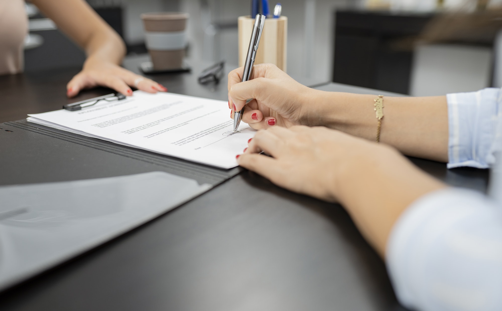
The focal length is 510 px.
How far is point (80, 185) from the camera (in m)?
0.478
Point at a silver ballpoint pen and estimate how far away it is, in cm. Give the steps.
Position in the image: (250, 60)
Endpoints: (234, 132), (260, 14)
Size in pixels = sqrt((260 - 234)^2 + (132 - 14)^2) = 121 px
Actual size ≈ 14.3 cm
Depth = focal length * actual size / size in pixels = 510 * 14.3 / 121 = 60.3 cm
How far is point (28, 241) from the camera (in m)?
0.406
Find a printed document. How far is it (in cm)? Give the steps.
Position in the image: (159, 127)
Endpoints: (28, 115), (253, 135)
Size in pixels = sqrt((253 - 28)^2 + (135 - 115)^2) = 226 px
Actual size ≈ 27.3 cm
Depth = focal length * actual size / size in pixels = 510 * 27.3 / 226 = 61.6 cm
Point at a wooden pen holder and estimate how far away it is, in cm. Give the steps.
Position in the image: (266, 41)
Endpoints: (238, 27), (286, 52)
Size in pixels = sqrt((286 - 238)^2 + (52 - 27)^2) = 54 px
Actual size ≈ 8.3 cm
Depth = focal length * actual size / size in pixels = 510 * 8.3 / 54 = 78.4 cm
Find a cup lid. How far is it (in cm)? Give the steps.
Position in the image: (164, 16)
Endpoints: (141, 16), (188, 15)
Size in pixels = sqrt((188 - 141)^2 + (16 - 15)^2) = 47 px
Actual size ≈ 7.9 cm
Depth = focal length * actual size / size in pixels = 510 * 7.9 / 47 = 85.7 cm
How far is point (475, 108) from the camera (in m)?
0.537
